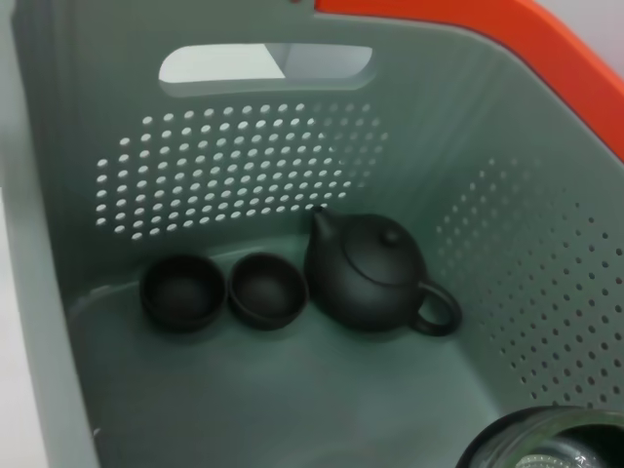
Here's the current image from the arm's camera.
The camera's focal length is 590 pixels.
Who is nearer to the camera, the dark teapot @ [375, 276] or the spot at pixel [186, 115]? The spot at pixel [186, 115].
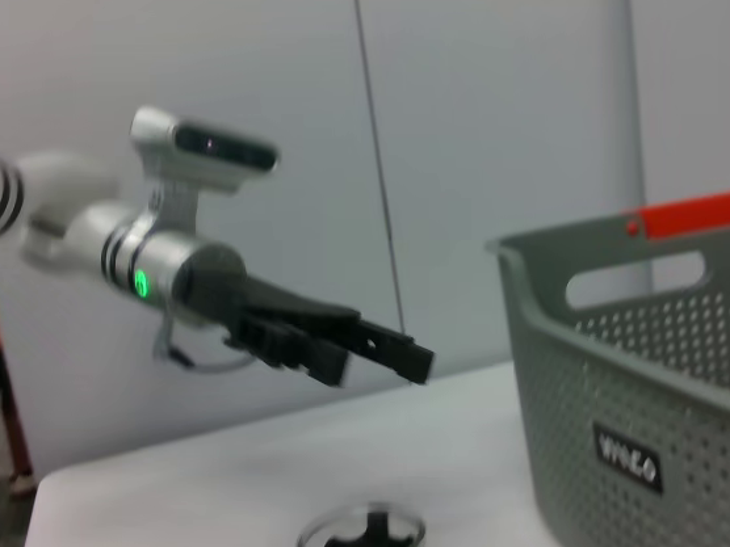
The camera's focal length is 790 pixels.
Who is nearer to the camera, the teacup @ [365, 545] or the spot at pixel [319, 105]? The teacup @ [365, 545].
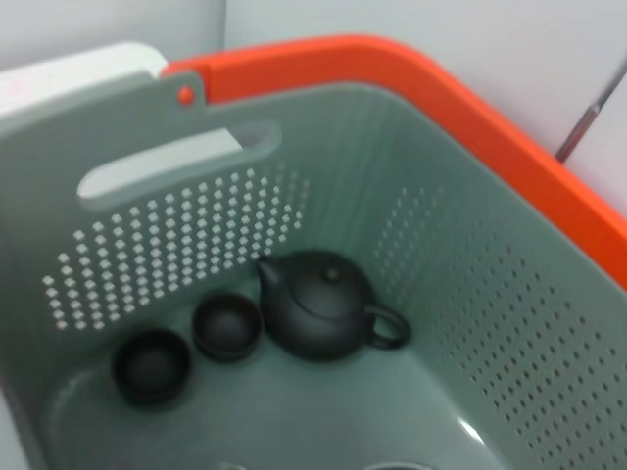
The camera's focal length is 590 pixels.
Who is nearer to the camera, the black teapot @ [318, 305] or the spot at pixel [236, 122]? The spot at pixel [236, 122].
